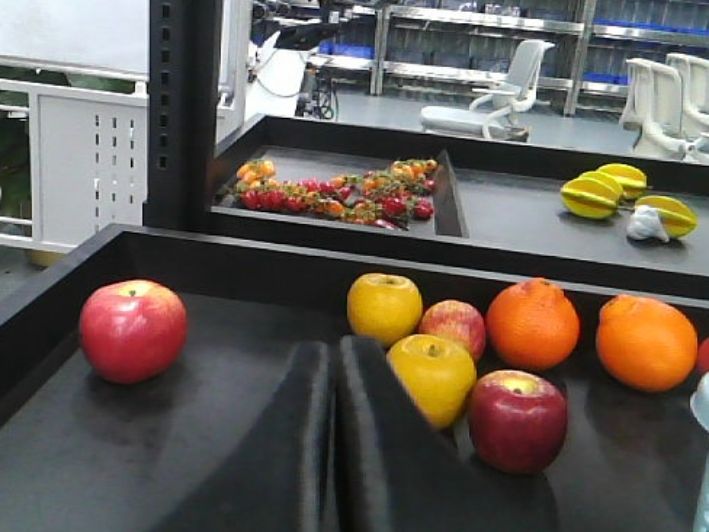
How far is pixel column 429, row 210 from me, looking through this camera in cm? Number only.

125

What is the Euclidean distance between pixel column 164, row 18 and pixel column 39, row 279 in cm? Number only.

33

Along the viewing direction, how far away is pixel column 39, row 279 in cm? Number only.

69

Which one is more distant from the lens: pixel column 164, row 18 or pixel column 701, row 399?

pixel column 164, row 18

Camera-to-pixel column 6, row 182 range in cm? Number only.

174

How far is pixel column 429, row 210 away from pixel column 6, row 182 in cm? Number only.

111

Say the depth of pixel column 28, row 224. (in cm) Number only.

173

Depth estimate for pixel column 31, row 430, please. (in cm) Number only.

59

